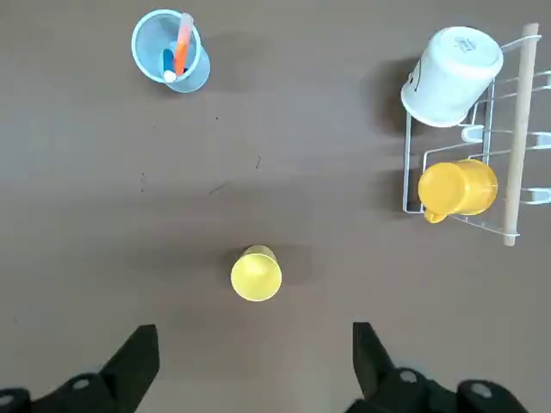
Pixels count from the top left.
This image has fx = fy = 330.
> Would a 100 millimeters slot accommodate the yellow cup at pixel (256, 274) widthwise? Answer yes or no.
Yes.
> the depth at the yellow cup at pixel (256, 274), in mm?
517
